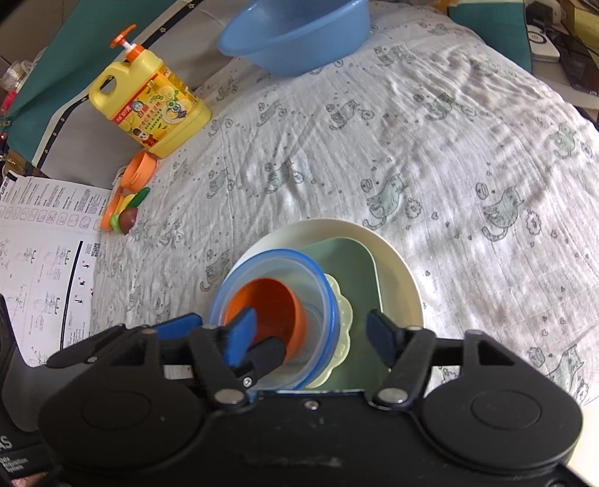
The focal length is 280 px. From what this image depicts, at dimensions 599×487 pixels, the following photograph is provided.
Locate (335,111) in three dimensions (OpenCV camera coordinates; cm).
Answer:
(3.0, -16.0, 30.3)

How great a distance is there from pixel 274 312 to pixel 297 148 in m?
0.211

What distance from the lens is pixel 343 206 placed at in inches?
9.64

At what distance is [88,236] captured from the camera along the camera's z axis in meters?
0.581

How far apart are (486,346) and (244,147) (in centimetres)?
36.7

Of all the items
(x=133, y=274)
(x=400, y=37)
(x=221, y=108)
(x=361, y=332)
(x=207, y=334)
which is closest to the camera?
(x=207, y=334)

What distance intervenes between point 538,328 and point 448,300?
7.2cm

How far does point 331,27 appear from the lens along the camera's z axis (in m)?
0.275

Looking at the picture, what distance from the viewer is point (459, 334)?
16.3 cm

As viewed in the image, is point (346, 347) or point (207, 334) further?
point (346, 347)

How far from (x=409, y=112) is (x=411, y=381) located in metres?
0.269

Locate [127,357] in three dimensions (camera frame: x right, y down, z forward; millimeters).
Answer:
(-58, 35, 69)

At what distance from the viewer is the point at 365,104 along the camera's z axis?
28.6cm

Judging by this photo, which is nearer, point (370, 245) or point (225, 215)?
point (370, 245)

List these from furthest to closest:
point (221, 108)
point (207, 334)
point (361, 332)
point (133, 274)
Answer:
1. point (221, 108)
2. point (133, 274)
3. point (361, 332)
4. point (207, 334)

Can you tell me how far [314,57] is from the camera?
32.8cm

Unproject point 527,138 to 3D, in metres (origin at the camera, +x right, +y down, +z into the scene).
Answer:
(0.198, -0.099, 0.182)

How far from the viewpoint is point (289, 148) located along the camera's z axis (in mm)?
317

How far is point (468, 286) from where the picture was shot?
0.171 meters

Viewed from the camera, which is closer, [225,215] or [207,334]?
[207,334]

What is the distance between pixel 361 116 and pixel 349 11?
0.150m

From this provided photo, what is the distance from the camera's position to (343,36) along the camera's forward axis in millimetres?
301

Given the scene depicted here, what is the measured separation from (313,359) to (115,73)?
52.3cm
